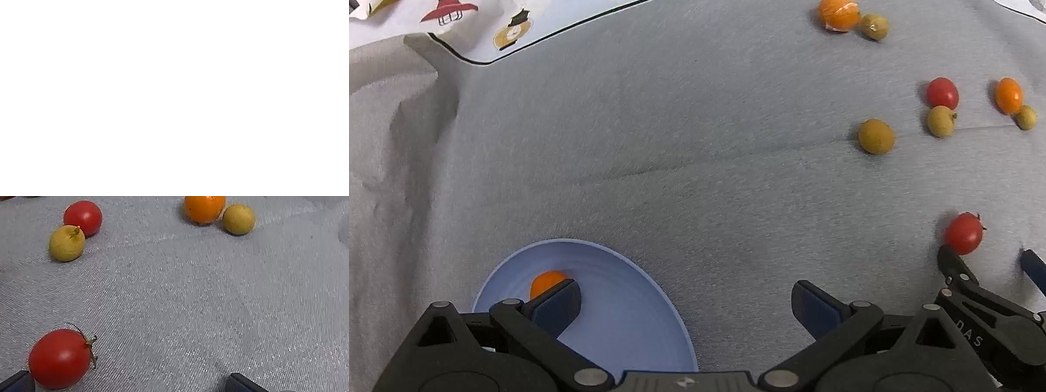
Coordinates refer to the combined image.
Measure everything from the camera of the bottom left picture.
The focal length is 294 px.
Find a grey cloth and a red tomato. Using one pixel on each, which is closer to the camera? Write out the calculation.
Grey cloth: pixel (192, 298), depth ≈ 18.0 cm
Red tomato: pixel (60, 358), depth ≈ 13.5 cm
Compare the depths: 13.5 < 18.0
Closer: red tomato
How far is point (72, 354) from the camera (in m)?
0.137
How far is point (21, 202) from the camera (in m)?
0.261
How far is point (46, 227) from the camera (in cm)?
23.2
